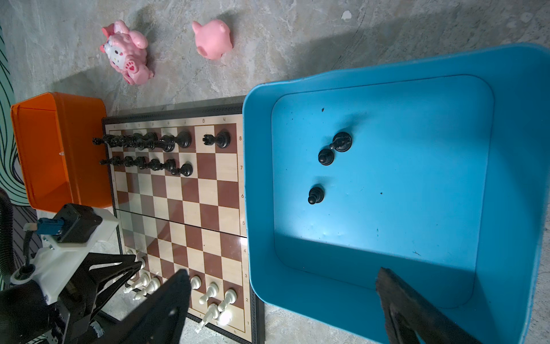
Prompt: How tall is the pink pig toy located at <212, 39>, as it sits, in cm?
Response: 2.6 centimetres

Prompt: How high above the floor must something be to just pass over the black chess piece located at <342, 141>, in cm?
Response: 2.3 centimetres

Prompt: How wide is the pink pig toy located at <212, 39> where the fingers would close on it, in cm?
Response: 3.8 centimetres

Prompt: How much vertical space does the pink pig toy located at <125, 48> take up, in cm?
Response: 4.1 centimetres

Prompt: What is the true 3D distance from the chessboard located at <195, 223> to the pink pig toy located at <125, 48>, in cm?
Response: 22.7 centimetres

